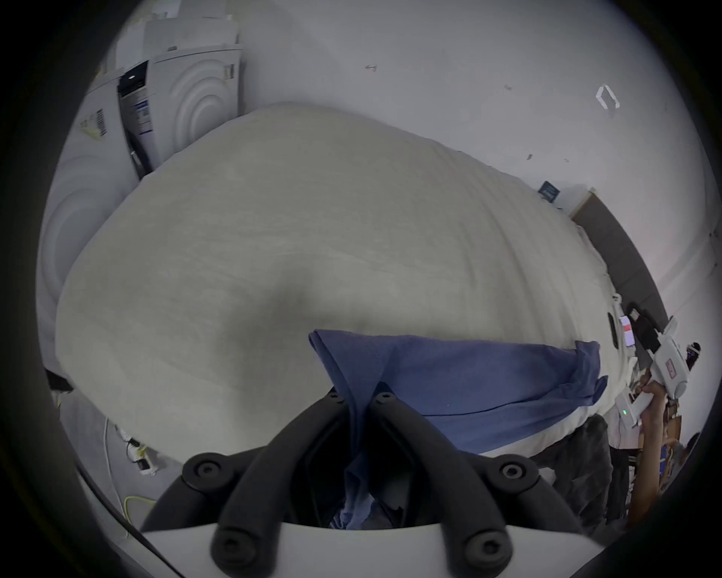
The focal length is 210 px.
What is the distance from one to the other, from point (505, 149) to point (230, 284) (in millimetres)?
1374

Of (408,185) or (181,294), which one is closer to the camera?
(181,294)

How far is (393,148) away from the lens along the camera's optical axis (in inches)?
22.48

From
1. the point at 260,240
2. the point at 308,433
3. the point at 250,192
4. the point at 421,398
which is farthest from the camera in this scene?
the point at 250,192

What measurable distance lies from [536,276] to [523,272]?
61 millimetres

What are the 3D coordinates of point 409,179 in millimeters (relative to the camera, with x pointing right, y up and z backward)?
(114, 265, -461)

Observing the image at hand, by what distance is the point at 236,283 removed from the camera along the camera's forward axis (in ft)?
0.755

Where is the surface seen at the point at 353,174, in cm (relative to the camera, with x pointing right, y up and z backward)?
(-1.7, 24.4, -41.0)

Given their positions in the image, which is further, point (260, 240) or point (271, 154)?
point (271, 154)

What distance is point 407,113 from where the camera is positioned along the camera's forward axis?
79.4cm

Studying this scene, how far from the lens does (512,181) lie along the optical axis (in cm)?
83.3

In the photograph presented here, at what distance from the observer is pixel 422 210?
1.308 ft

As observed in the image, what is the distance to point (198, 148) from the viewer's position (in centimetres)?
37.1

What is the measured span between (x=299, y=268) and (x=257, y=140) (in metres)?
0.448

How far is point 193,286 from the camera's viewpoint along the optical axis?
0.212 m

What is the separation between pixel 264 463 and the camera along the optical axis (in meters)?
0.044

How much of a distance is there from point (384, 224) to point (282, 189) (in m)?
0.193

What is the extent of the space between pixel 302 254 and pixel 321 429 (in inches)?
9.42

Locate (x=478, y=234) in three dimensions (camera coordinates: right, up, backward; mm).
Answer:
(255, 121, -412)

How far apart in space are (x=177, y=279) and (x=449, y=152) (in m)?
1.024

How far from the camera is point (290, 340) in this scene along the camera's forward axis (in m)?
0.215

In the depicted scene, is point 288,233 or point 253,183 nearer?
point 288,233

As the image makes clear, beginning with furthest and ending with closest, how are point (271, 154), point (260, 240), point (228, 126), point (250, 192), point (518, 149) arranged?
point (518, 149), point (228, 126), point (271, 154), point (250, 192), point (260, 240)
